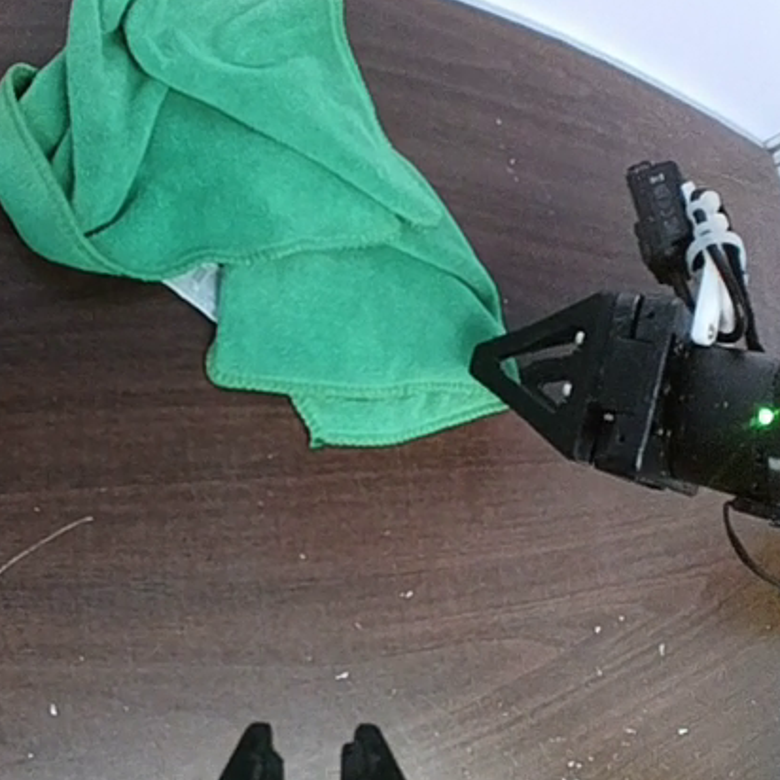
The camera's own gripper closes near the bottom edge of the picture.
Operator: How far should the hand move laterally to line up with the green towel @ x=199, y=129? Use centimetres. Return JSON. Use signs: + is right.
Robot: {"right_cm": -4.9}
